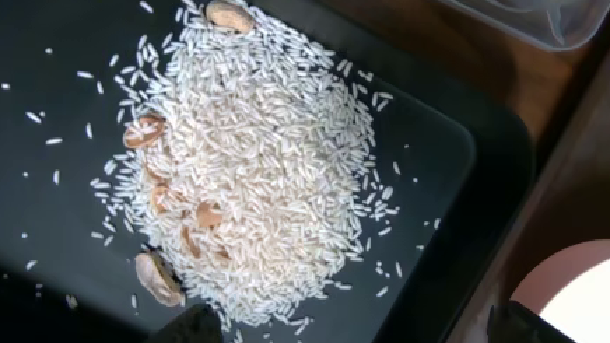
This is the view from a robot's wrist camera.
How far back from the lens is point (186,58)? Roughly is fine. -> Roughly 8 inches.
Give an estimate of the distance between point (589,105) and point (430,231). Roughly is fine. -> The distance is about 4 inches.
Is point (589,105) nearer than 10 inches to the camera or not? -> yep
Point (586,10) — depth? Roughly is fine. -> Roughly 7 inches.
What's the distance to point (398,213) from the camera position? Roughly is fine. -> The depth is 8 inches.
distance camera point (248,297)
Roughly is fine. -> That's 9 inches.
